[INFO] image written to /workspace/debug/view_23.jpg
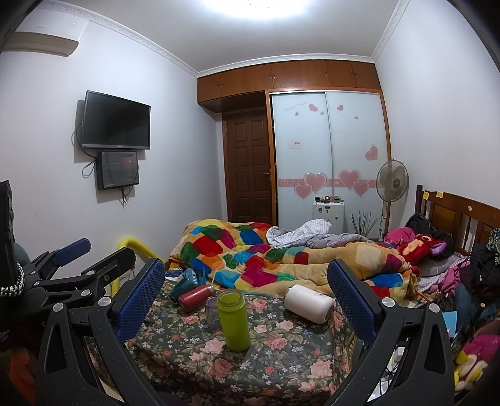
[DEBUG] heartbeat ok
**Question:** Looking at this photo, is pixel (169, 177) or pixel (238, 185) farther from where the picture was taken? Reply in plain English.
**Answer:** Looks like pixel (238, 185).

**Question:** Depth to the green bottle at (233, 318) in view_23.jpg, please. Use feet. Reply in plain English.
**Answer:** Close to 1.2 ft.

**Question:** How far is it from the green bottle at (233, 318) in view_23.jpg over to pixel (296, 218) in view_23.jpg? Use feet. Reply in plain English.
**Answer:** Roughly 7.0 ft.

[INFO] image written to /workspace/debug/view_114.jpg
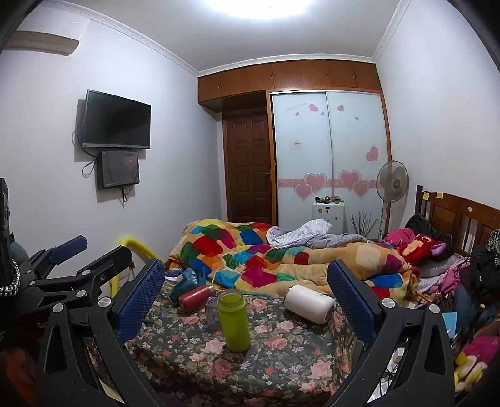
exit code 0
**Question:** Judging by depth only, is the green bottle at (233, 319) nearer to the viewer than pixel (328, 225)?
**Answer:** yes

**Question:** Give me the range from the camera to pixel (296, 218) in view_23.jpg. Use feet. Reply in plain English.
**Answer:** Roughly 7.8 ft.

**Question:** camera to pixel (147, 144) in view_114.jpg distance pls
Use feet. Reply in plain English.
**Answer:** It's 5.1 ft away.

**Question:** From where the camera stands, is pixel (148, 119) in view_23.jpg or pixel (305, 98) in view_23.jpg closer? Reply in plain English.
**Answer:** I'd say pixel (148, 119) in view_23.jpg.

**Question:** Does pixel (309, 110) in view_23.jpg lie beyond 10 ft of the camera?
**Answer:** no

